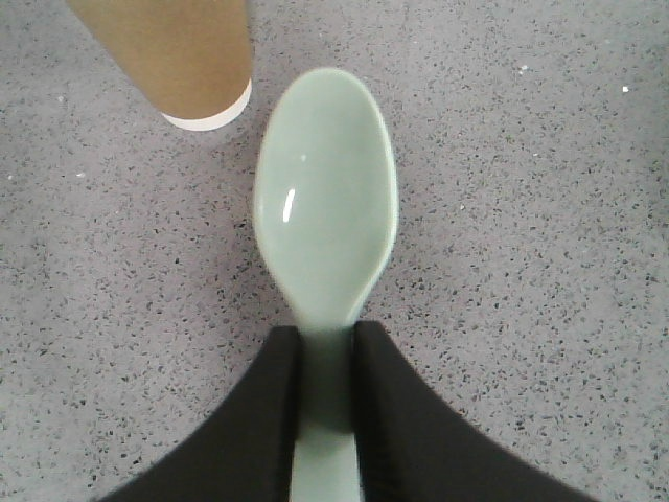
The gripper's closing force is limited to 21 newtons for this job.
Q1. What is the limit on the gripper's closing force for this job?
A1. The closing force is limited to 21 newtons.

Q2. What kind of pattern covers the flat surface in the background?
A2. Fine speckles

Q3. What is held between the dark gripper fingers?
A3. A pale green spoon

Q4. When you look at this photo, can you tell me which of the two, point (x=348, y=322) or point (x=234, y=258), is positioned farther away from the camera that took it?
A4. point (x=234, y=258)

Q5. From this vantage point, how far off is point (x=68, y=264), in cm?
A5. 27.6 cm

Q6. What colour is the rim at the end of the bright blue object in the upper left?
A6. The object in the upper left is tan or light brown, not bright blue, and its rim is white.

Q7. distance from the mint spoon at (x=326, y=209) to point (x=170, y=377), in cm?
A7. 16.7 cm

